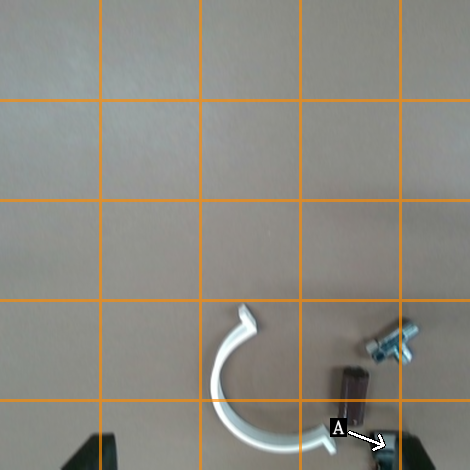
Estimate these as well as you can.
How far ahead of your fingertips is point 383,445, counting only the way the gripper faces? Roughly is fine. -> about 0.36 metres
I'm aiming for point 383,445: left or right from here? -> right
